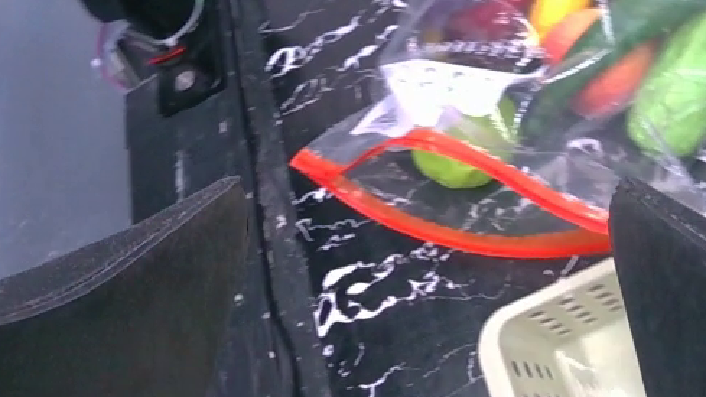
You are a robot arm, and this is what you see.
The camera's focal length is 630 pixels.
If you kept only the pixel columns with index below width / 2, would the part of the bag near [563, 57] still be visible?
no

Pulling the green round fruit near [487, 133] to centre it in the picture: is the trailing edge its right or left side?
right

Once the photo is flipped top to bottom, which side of the frame holds the green round fruit near [487, 133], left or right?
right

